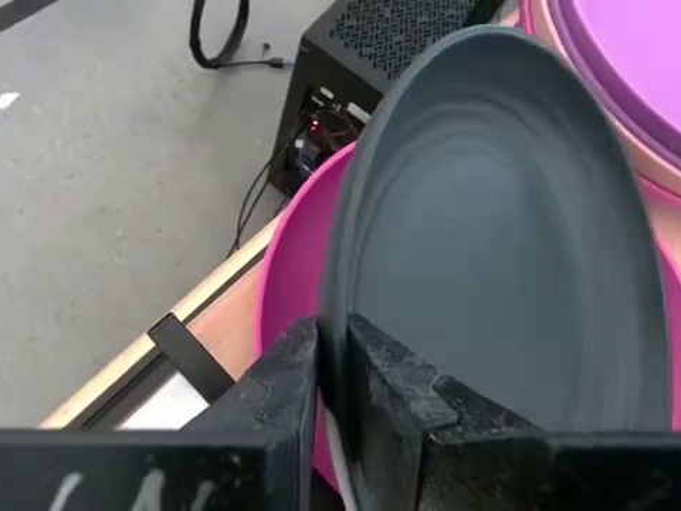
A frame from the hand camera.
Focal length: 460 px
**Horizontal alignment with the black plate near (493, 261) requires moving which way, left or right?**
right

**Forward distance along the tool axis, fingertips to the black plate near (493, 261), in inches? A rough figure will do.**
approx. 2 in

